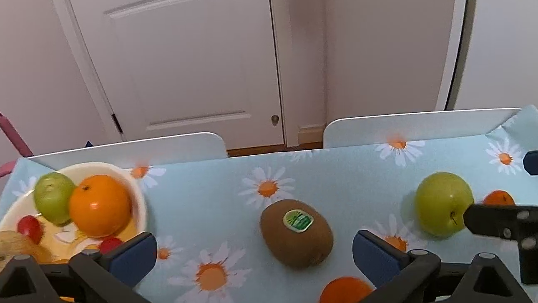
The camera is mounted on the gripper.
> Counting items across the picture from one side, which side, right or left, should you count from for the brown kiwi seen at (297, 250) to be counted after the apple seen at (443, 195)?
Right.
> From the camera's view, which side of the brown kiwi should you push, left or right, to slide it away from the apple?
Right.
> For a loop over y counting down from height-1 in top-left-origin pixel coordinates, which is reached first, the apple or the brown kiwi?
The brown kiwi.
